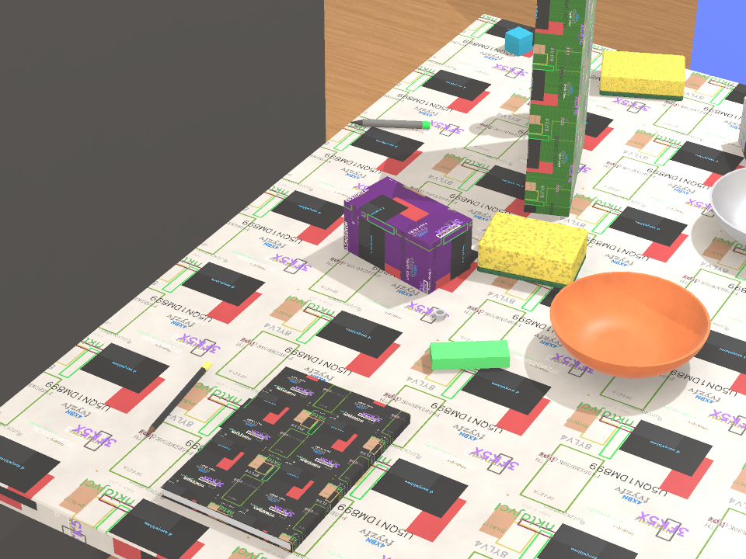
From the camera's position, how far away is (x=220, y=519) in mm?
1751

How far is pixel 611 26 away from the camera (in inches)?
166.83

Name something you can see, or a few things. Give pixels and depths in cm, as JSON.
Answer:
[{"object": "box", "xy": [408, 234], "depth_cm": 204.1}, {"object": "sponge", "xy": [643, 75], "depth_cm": 242.9}]

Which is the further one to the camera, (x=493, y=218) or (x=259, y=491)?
(x=493, y=218)

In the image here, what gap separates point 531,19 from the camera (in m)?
4.269

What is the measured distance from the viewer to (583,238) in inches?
82.30

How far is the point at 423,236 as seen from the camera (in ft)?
6.681

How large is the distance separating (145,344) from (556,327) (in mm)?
457

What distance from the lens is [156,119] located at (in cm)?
250.9

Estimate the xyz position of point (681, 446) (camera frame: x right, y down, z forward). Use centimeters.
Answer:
(32.0, 17.3, 184.6)

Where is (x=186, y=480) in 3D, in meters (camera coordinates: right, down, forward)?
(-0.186, 0.202, 1.780)

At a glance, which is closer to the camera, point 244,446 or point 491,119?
point 244,446

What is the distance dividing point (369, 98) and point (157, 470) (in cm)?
222.9

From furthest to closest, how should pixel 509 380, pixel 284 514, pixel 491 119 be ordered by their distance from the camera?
pixel 491 119 > pixel 509 380 > pixel 284 514

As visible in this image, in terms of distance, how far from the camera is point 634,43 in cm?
416.7

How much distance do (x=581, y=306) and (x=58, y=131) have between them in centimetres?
75.1

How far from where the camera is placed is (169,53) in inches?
97.91

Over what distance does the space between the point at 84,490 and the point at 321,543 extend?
0.251m
